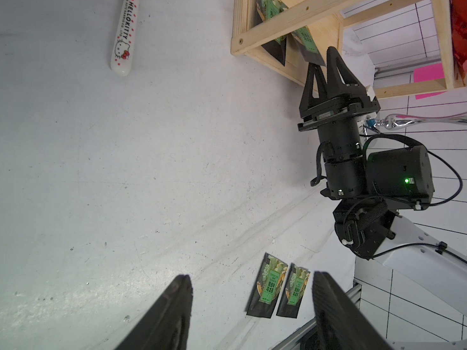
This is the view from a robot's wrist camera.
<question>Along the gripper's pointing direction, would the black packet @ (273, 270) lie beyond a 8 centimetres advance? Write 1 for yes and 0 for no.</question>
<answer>1</answer>
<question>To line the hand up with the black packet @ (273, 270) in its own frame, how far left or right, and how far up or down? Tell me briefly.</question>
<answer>You'd move 4.7 centimetres right and 24.2 centimetres down.</answer>
